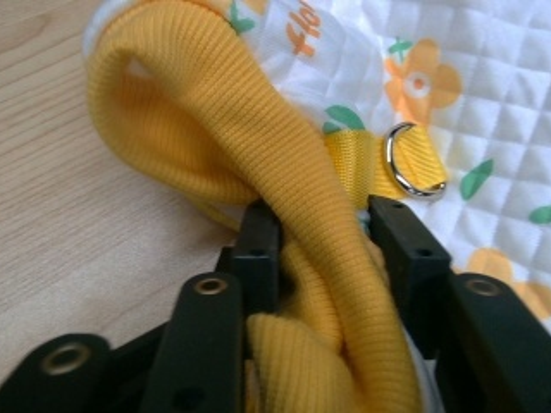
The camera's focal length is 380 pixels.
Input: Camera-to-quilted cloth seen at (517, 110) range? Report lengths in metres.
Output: approx. 0.105 metres
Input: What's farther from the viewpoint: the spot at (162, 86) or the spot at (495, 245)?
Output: the spot at (495, 245)
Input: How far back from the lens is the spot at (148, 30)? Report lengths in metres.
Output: approx. 0.070 metres
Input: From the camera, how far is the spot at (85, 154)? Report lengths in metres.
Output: approx. 0.119 metres
